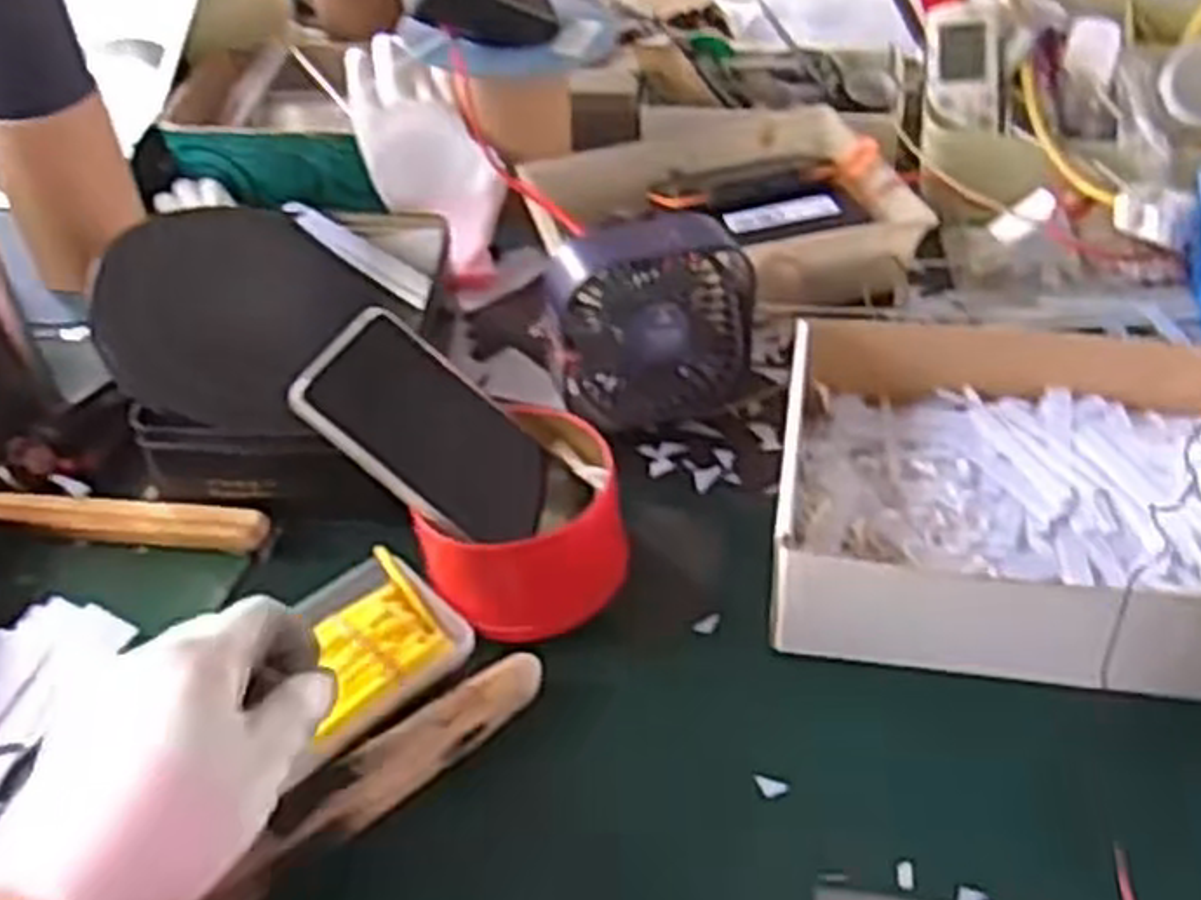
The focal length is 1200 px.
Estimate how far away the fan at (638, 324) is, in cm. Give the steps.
Edge pixels: (656, 212), (656, 433)
True size ≈ 12.8 cm
Apparent size = 433 - 212 = 221 px
Distance from the camera = focal length · true size / apparent size = 1200 · 12.8 / 221 = 69.5 cm
